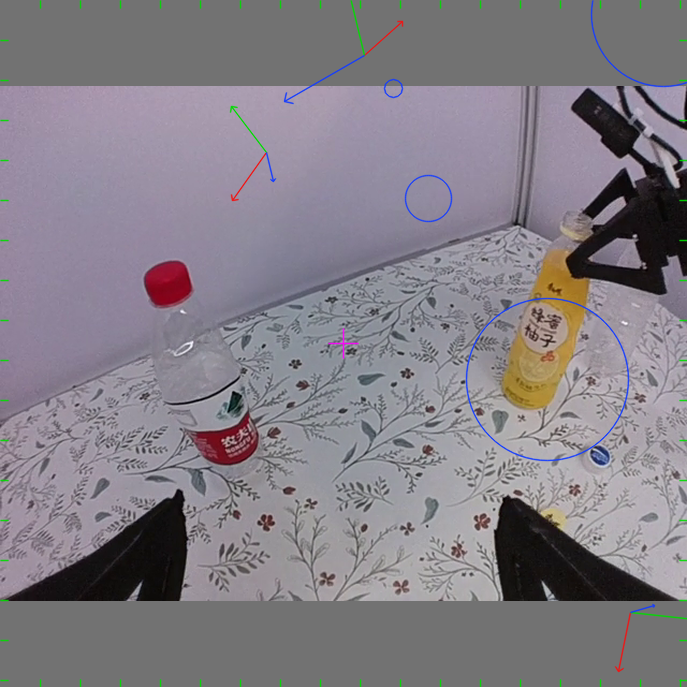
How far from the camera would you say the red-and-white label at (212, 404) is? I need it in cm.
Approx. 27cm.

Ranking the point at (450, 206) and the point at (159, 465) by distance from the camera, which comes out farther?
The point at (450, 206).

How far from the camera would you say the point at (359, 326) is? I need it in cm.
Approx. 51cm.

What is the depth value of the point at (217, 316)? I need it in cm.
Approx. 57cm.

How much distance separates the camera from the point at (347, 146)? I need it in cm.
Approx. 51cm.

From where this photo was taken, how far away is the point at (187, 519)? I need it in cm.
Approx. 31cm.

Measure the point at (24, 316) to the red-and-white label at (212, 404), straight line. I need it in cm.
Approx. 39cm.

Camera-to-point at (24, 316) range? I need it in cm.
Approx. 40cm.

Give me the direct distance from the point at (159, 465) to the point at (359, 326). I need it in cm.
Approx. 32cm.

